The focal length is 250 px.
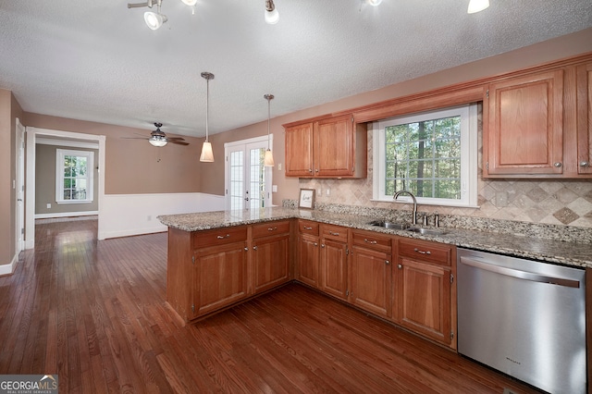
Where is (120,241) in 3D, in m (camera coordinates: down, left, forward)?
(0.96, 3.76, 5.39)

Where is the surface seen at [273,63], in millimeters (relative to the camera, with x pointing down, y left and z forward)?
(-1338, 227, 2520)

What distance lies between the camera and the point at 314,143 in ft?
11.4

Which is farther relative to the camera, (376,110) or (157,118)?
(157,118)

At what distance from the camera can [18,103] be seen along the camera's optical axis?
3949 millimetres

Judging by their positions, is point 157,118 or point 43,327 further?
point 157,118

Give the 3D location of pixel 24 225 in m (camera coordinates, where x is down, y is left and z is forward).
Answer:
(0.53, 5.08, 4.71)

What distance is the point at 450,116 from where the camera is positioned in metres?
2.63

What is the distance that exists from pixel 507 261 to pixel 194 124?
552 centimetres

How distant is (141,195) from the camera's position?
238 inches

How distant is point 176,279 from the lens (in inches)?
101

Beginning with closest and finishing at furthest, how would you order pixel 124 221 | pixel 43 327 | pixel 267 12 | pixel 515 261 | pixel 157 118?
pixel 267 12 < pixel 515 261 < pixel 43 327 < pixel 157 118 < pixel 124 221

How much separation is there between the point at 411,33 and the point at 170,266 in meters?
3.10

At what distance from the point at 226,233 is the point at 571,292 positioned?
8.51 ft

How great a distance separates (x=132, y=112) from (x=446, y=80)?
4.85 m

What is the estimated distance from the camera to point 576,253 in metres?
1.62

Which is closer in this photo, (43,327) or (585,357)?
(585,357)

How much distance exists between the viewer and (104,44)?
87.8 inches

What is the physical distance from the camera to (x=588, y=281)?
147 cm

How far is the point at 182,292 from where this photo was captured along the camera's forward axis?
243cm

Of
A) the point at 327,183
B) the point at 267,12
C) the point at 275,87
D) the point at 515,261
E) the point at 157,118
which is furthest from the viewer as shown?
the point at 157,118

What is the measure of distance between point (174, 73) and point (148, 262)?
9.72 ft

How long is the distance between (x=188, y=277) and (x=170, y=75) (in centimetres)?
223
